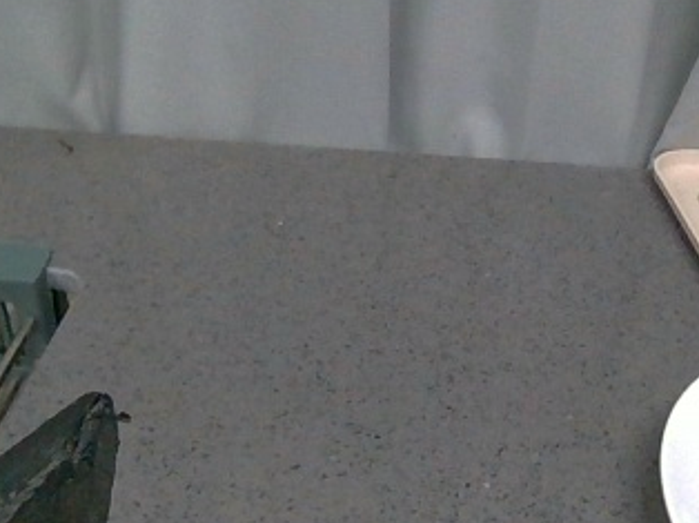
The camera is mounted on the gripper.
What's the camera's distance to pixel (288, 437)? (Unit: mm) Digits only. 428
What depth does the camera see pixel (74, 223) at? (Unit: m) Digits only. 0.59
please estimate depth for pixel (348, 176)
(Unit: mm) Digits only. 654
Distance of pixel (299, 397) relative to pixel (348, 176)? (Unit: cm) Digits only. 24
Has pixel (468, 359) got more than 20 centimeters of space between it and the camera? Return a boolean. true
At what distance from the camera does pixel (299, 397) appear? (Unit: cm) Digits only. 45
